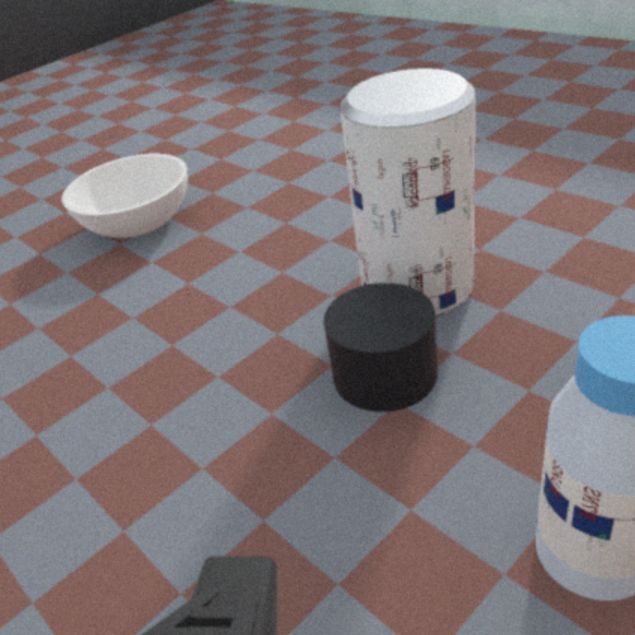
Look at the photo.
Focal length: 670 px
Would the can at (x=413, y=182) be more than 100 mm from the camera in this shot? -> Yes.
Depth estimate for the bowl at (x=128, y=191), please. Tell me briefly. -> Roughly 546 mm.
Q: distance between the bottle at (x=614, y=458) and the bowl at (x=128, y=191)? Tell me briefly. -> roughly 446 mm
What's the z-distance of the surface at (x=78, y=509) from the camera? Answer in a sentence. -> That's 310 mm.
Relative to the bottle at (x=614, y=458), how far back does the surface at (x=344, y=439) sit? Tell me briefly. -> Approximately 121 mm.
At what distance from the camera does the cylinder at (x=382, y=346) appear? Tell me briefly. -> Around 311 mm.
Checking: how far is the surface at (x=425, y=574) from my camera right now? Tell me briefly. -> About 262 mm from the camera.
